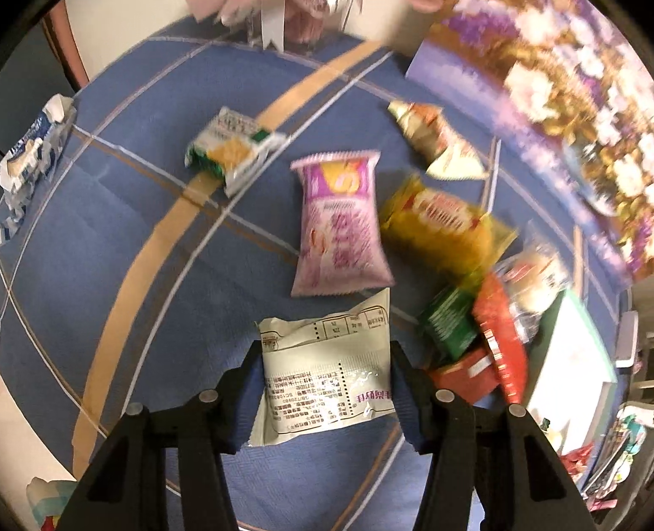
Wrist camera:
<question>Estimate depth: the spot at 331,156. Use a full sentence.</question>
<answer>Looking through the camera, the spot at 331,156 is about 7.6 in away.</answer>
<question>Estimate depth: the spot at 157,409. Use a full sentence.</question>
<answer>Looking through the camera, the spot at 157,409 is about 5.5 in away.</answer>
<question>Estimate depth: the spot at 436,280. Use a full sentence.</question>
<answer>Looking through the camera, the spot at 436,280 is about 7.9 in away.</answer>
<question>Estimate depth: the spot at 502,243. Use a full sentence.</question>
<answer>Looking through the camera, the spot at 502,243 is about 6.2 in away.</answer>
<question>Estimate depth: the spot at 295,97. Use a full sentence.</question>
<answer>Looking through the camera, the spot at 295,97 is about 9.2 in away.</answer>
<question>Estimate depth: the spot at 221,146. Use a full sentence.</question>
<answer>Looking through the camera, the spot at 221,146 is about 6.9 in away.</answer>
